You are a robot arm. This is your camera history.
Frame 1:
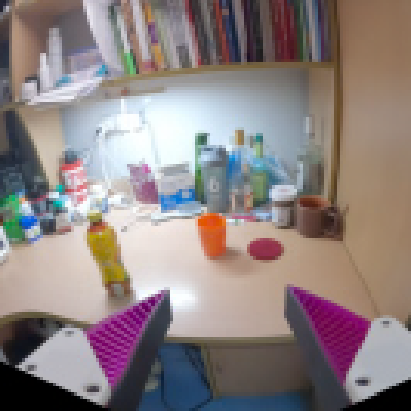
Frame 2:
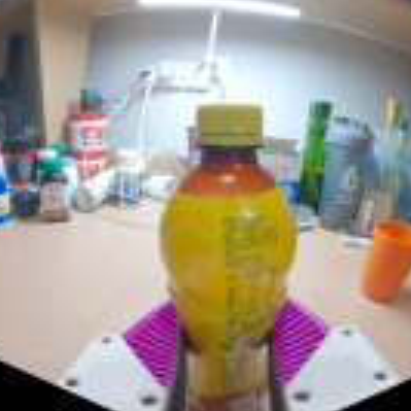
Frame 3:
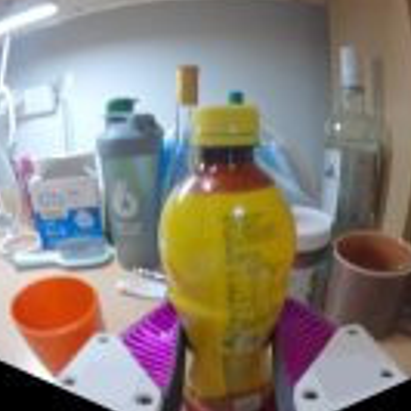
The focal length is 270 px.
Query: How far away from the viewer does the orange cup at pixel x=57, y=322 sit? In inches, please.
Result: 8.0
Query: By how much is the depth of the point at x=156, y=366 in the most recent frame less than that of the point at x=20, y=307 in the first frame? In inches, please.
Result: 17.5
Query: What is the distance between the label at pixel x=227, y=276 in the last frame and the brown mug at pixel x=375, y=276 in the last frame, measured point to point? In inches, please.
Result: 6.8
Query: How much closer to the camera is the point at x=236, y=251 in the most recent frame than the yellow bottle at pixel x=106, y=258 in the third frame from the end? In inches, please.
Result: 17.7
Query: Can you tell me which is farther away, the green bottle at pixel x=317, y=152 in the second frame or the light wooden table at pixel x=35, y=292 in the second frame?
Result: green bottle
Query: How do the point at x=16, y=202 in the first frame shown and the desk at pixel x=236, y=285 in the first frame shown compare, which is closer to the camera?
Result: desk at pixel x=236, y=285 in the first frame shown
